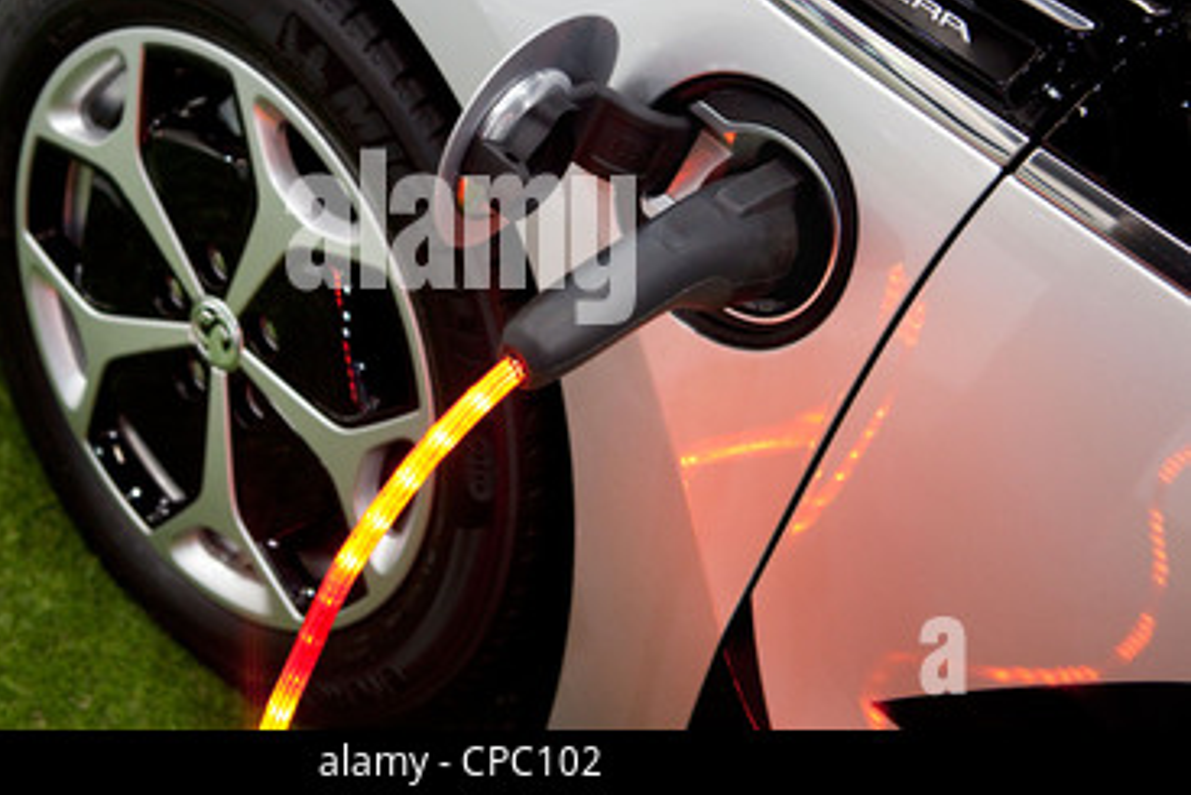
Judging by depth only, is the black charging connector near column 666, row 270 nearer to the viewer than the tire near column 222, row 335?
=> yes
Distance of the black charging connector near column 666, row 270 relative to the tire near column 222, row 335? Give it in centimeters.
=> ~47.1 centimeters
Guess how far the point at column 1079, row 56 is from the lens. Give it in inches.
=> 50.8 inches, roughly.
